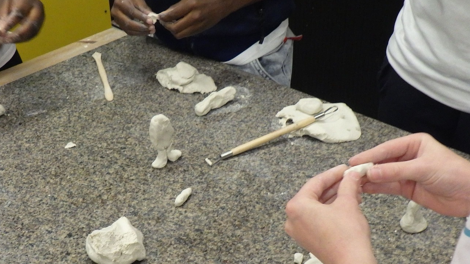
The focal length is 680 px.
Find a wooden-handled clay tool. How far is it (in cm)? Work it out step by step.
Location: (272, 135)
Edges: (205, 161), (336, 108)
Apparent size = sqrt((336 - 205)^2 + (161 - 108)^2) = 141 px
True size: about 17.0 cm
Distance from the camera = focal length * true size / apparent size = 680 * 17.0 / 141 = 82.0 cm
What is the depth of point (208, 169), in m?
0.79
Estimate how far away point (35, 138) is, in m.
0.85
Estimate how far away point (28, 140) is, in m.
0.84
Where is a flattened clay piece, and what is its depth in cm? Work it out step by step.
Location: (325, 124)
Edges: (275, 115), (359, 128)
Apparent size = sqrt((359 - 275)^2 + (128 - 115)^2) = 85 px
True size: about 10.4 cm
Distance from the camera = focal length * true size / apparent size = 680 * 10.4 / 85 = 83.2 cm
